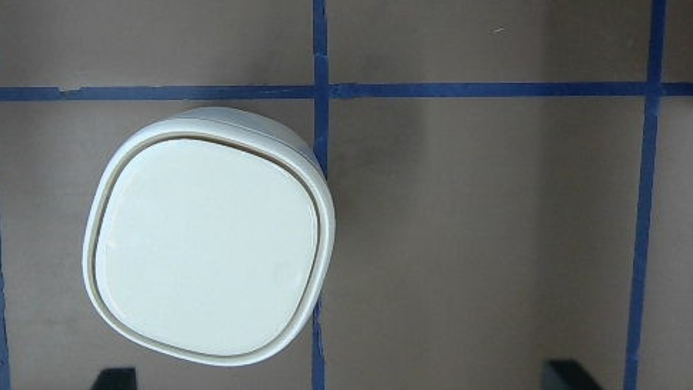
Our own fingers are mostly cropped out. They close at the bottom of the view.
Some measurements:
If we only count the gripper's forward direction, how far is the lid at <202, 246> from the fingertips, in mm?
Something like 192 mm.
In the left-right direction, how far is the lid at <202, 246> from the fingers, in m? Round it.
Something like 0.06 m to the left.
